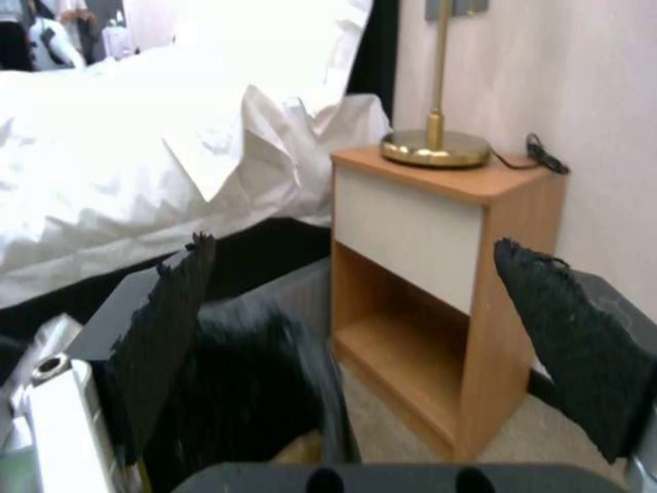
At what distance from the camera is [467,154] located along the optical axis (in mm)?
648

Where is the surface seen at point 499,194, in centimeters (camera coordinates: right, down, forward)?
(27.2, -6.3, 52.8)

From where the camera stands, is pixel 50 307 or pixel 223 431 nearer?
pixel 223 431

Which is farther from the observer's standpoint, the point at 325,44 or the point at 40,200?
the point at 325,44

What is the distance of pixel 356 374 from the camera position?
877mm

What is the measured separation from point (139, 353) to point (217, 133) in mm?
571

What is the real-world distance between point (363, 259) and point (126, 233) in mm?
569

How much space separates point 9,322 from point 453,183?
75.7cm

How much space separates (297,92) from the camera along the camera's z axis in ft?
2.752

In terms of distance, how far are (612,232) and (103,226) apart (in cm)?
94.3

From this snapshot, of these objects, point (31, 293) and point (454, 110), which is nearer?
point (31, 293)

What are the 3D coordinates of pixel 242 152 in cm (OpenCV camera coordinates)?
(-15.4, -12.7, 59.5)

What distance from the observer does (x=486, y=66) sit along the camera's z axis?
802 millimetres

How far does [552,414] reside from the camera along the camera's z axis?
0.786 meters

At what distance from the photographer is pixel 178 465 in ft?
1.290

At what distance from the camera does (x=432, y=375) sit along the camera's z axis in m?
0.789

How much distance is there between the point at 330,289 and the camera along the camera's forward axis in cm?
97.7
